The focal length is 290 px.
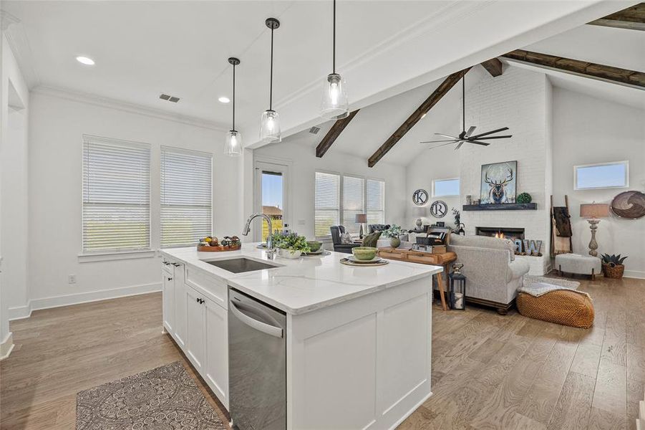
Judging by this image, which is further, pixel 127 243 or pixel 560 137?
pixel 560 137

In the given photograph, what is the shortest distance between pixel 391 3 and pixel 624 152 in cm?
643

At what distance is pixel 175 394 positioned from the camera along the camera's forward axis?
6.64 ft

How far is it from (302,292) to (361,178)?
760cm

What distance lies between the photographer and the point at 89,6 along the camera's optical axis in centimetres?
241

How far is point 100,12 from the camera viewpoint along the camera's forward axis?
97.7 inches

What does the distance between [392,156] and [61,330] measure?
8.56 metres

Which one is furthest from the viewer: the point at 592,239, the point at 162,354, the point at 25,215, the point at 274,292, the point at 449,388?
the point at 592,239

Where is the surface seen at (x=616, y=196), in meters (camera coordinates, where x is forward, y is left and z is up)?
(5.87, -5.88, 0.37)

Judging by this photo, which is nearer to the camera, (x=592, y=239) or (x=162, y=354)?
(x=162, y=354)

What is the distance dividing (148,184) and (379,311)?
178 inches

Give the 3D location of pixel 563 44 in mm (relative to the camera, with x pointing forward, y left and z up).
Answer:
(4266, -3505, 2478)

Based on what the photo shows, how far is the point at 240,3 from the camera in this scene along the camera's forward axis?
2.42 meters

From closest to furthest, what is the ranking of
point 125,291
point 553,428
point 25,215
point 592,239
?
point 553,428 → point 25,215 → point 125,291 → point 592,239

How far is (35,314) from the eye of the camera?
364cm

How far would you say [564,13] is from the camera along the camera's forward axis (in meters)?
1.93

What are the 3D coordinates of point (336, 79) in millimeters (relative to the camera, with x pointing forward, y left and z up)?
(1994, -98, 924)

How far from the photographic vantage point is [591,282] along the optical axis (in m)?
5.25

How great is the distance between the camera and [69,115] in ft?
13.3

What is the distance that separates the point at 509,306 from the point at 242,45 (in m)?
4.25

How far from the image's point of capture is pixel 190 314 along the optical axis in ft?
7.36

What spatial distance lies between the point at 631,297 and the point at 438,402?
4.41 m

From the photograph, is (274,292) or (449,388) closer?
(274,292)
